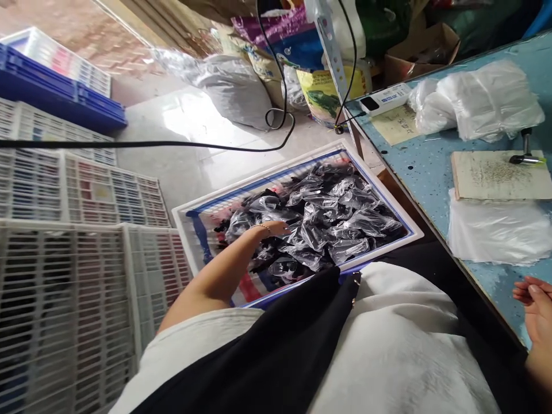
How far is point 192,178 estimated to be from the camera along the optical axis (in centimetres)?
185.3

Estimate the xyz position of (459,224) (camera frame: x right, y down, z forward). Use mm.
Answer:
(364, 51, 265)

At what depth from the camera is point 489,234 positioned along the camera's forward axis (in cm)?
22.7

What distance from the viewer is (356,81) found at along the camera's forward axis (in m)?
0.828

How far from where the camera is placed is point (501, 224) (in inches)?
8.54

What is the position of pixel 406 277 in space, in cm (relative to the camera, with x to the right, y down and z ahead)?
(28.4, 22.4, 34.5)

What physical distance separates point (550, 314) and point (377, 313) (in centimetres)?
28.3

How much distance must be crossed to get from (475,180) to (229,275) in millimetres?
557

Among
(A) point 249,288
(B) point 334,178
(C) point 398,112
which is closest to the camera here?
(C) point 398,112

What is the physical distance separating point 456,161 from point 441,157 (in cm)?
4.4

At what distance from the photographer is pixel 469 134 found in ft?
0.855

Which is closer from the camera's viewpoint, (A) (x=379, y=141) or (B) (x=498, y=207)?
(B) (x=498, y=207)

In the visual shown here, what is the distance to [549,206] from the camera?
172mm

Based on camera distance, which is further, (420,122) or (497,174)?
(420,122)

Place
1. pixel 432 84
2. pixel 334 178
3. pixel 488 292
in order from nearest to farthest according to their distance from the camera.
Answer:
pixel 488 292, pixel 432 84, pixel 334 178

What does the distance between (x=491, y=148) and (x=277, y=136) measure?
1401 millimetres

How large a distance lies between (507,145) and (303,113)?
1338mm

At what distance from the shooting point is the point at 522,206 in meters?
0.198

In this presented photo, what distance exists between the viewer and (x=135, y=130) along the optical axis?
2102 millimetres

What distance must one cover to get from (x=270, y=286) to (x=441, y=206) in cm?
105.8

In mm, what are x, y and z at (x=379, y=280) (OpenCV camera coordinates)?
(224, 233, 372)

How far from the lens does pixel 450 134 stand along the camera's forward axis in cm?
32.0

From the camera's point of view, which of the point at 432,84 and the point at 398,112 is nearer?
the point at 432,84
